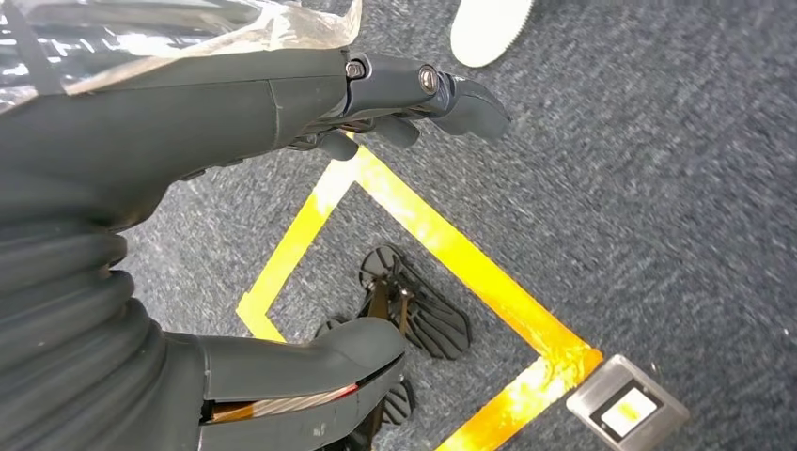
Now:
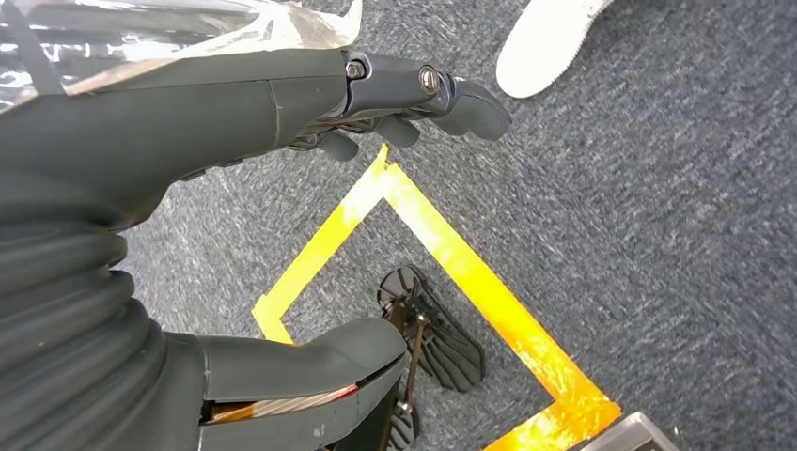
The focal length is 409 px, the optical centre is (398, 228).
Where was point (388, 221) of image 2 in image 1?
[362, 203]
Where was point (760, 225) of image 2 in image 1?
[711, 164]
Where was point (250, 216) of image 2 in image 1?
[223, 215]
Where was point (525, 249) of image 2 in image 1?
[498, 214]
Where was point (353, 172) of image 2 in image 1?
[322, 159]
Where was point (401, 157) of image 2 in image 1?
[368, 138]
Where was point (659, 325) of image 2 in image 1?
[629, 270]
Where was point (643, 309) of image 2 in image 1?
[613, 257]
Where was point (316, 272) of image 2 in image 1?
[296, 263]
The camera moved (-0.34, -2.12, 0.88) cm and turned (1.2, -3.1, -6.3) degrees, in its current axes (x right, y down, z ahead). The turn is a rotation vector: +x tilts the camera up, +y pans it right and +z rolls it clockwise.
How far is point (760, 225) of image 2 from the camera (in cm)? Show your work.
In image 1: (711, 164)
Lens distortion: small
With the camera's turn undone = (711, 164) rotated by (-1.2, 3.1, 6.3) degrees = (752, 207)
Shift in y = 207 − 225 = -18 px
Pixels from centre = 207 − 228 = -21 px
Depth = (focal length × move down − pixels from centre × move ahead) ÷ shift = (409 × (-2.12) − (-21) × 0.88) ÷ (-18) = (-867.08 − (-18.48)) ÷ (-18) = -848.6 ÷ (-18) = 47.1 cm
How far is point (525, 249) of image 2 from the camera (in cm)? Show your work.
In image 1: (498, 214)
Lens distortion: small
With the camera's turn undone = (498, 214) rotated by (-1.2, 3.1, 6.3) degrees = (522, 235)
Shift in y = 235 − 249 = -14 px
Pixels from centre = 235 − 228 = 7 px
Depth = (focal length × move down − pixels from centre × move ahead) ÷ shift = (409 × (-2.12) − 7 × 0.88) ÷ (-14) = (-867.08 − 6.16) ÷ (-14) = -873.24 ÷ (-14) = 62.4 cm
